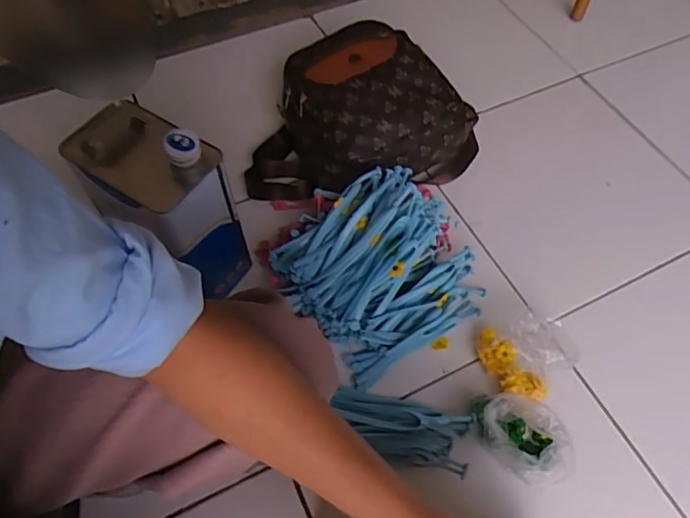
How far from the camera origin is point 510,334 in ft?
2.11

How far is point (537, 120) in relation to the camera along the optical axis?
895 mm

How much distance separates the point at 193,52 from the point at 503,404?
84.2 centimetres

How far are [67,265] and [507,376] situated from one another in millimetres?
569

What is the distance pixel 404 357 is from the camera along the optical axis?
701mm

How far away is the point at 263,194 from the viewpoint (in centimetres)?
80.4

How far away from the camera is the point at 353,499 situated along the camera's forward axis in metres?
0.29

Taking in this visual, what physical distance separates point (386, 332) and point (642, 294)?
408 mm

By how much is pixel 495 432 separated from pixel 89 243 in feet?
1.65

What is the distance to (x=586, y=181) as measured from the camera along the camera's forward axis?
2.801ft

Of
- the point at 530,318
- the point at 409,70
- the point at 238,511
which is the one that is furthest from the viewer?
the point at 409,70

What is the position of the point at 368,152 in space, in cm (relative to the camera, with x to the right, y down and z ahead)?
(3.4, -15.1, 73.6)

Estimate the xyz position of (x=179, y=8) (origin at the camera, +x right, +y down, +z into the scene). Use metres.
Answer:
(-0.298, -0.449, 0.925)

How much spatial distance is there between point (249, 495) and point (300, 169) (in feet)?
1.57

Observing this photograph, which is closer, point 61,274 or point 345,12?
point 61,274

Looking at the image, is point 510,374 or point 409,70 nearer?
point 510,374

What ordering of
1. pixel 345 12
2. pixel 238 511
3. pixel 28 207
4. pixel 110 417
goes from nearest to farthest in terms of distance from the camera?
pixel 28 207
pixel 110 417
pixel 238 511
pixel 345 12

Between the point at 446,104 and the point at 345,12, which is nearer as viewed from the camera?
the point at 446,104

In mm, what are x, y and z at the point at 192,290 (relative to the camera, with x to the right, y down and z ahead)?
(-91, 19, 308)

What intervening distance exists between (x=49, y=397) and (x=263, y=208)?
18.50 inches

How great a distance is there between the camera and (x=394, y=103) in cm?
74.1

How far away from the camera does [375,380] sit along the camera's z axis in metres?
0.68

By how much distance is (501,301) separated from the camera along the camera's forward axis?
0.73 meters
